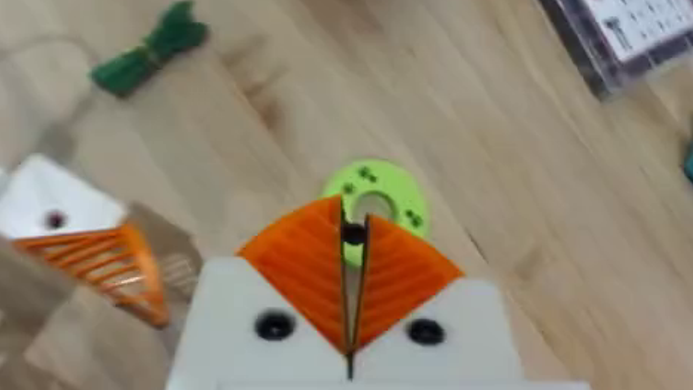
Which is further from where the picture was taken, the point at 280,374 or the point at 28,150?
the point at 28,150

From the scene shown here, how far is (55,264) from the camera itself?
0.839 ft

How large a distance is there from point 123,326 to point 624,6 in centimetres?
50.1

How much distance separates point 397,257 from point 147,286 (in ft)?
0.501

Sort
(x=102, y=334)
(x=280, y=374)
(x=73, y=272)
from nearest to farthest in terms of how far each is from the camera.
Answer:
(x=280, y=374) → (x=73, y=272) → (x=102, y=334)

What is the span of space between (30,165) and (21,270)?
0.197 metres

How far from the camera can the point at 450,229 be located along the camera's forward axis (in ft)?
1.531

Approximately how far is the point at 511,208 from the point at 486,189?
0.028 meters

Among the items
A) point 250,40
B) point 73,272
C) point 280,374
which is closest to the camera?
point 280,374

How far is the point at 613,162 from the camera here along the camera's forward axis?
19.61 inches

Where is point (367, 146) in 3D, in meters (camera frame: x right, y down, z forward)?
(0.018, -0.042, 0.465)

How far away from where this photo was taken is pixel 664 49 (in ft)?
1.577

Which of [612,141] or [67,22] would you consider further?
[612,141]

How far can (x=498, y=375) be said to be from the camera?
12.0 centimetres

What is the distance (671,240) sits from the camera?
1.628ft

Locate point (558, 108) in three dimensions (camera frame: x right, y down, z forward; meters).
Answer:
(0.194, -0.079, 0.497)

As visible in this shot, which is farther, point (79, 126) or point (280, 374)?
point (79, 126)

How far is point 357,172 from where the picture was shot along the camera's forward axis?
0.441 metres

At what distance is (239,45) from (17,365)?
304 mm

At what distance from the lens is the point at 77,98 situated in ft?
1.425

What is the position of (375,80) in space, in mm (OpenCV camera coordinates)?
(25, -101, 474)

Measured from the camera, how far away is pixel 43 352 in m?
0.408

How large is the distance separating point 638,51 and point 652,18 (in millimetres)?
35
